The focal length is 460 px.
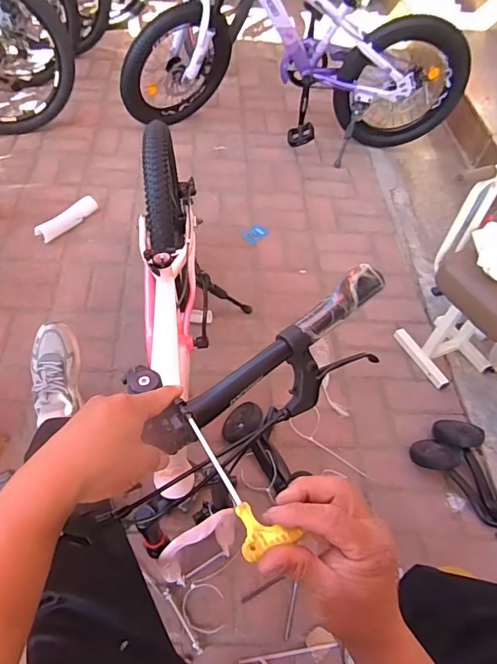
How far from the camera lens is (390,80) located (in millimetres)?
1717

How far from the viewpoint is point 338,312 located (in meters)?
0.502

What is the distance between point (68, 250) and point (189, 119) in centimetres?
87.6

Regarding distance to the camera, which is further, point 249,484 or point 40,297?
point 40,297

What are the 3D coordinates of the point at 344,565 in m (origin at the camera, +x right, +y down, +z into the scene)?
(0.071, 0.173, 0.332)

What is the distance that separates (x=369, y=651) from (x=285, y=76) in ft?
5.993

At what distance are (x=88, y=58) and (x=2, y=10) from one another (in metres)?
0.569

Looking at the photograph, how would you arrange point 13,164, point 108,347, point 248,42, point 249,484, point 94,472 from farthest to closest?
point 248,42 > point 13,164 > point 108,347 > point 249,484 > point 94,472

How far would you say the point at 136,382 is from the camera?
1.528 ft

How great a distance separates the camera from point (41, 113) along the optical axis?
169.1 cm

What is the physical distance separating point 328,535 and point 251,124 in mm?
1916

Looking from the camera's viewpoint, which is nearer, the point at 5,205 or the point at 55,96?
the point at 5,205

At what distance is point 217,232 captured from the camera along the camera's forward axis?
1.503 meters

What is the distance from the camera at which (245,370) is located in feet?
1.538

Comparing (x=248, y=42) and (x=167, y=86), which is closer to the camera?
(x=167, y=86)

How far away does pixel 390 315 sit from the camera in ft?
4.831

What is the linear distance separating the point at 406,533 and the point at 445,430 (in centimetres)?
26.9

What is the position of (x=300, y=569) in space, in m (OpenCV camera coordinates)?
(0.038, 0.176, 0.328)

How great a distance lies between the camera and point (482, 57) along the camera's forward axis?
6.986ft

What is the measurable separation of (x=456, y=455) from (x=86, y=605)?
85.3 cm

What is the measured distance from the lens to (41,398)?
0.900 metres

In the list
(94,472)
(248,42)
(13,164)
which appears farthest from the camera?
(248,42)

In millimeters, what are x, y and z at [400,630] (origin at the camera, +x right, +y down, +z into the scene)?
(114, 225, 339)
